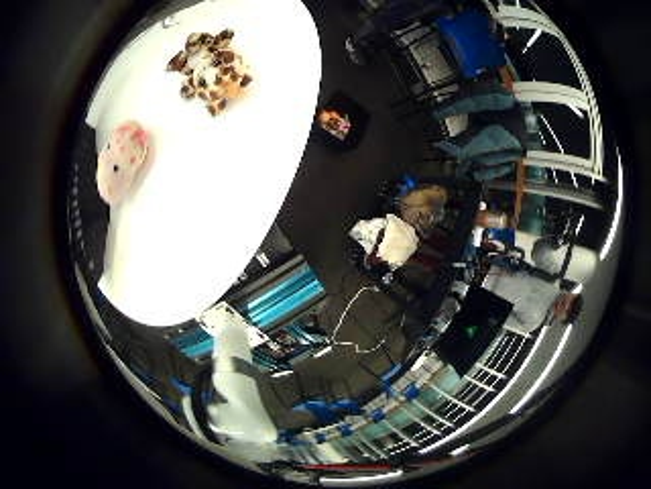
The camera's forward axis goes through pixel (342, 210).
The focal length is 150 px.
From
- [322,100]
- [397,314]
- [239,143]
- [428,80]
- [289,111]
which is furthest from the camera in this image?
[397,314]

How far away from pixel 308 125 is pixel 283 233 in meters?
0.85

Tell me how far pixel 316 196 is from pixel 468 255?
103.2 centimetres

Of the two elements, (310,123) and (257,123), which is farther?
(310,123)

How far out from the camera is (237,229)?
0.732ft

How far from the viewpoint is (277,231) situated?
0.69m

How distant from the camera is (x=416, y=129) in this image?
1476 millimetres

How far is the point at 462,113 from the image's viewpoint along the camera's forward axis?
2.560 ft

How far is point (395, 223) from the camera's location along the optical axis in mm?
1049

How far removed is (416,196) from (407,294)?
1.67m

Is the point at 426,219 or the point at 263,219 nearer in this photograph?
the point at 263,219

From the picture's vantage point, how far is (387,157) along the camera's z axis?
1312 millimetres

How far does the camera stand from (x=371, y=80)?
112.9cm

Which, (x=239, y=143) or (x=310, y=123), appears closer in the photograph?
(x=239, y=143)

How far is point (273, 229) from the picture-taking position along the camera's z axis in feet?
2.22

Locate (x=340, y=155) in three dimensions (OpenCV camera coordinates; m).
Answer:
(-0.045, -0.382, 1.090)

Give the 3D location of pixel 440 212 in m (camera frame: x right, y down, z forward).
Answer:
(0.788, 0.046, 1.153)

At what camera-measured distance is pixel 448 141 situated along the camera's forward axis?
0.97 metres

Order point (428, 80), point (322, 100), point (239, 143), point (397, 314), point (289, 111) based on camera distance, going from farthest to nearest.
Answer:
point (397, 314) → point (428, 80) → point (322, 100) → point (289, 111) → point (239, 143)

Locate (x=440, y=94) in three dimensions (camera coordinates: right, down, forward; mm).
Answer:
(994, -1197, 1196)

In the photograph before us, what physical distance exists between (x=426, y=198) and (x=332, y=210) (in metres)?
0.66

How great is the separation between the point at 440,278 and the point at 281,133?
837 millimetres

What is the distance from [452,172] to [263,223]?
8.489 ft
